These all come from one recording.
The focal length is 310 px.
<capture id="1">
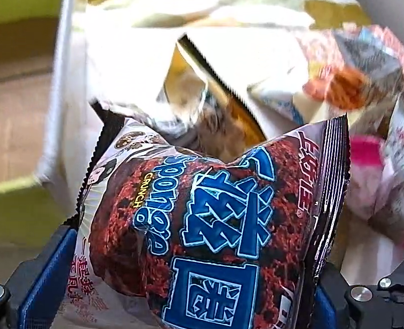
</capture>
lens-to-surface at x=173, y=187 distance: 0.100 m
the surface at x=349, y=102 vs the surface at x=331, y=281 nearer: the surface at x=331, y=281
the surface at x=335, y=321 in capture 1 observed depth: 0.075 m
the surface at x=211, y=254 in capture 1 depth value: 0.088 m
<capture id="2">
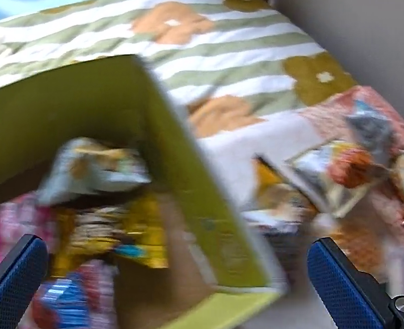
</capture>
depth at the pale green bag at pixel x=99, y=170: 0.317 m
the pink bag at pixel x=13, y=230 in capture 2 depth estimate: 0.273 m
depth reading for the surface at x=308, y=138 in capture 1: 0.105 m
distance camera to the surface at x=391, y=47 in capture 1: 0.386 m
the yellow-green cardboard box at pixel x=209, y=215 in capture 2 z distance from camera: 0.286 m
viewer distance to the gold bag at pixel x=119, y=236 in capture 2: 0.301 m
